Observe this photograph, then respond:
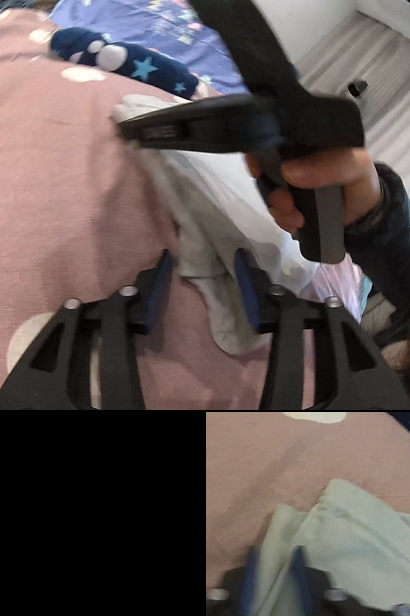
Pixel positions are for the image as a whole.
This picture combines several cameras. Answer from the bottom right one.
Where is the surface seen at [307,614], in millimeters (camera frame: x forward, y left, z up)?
(77, -1, -37)

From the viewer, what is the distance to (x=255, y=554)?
0.117 meters

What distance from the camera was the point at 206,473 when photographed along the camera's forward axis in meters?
0.132

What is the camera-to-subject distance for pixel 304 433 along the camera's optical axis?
0.168m

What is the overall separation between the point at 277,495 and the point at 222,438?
59 mm

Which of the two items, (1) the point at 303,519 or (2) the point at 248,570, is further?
(1) the point at 303,519

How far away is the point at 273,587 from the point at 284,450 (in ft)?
0.309

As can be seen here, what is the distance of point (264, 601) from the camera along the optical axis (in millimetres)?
108

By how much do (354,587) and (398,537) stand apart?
4.7 centimetres

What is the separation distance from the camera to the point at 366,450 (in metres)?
0.179

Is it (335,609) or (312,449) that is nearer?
(335,609)

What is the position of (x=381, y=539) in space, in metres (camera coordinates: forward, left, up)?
(0.139, -0.048, -0.017)

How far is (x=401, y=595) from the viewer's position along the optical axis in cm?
13.2

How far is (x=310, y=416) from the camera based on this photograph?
179 millimetres

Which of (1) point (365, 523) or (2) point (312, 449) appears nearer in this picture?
(1) point (365, 523)

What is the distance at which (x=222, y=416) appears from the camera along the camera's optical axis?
0.157 meters

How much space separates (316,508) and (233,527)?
5.1 cm
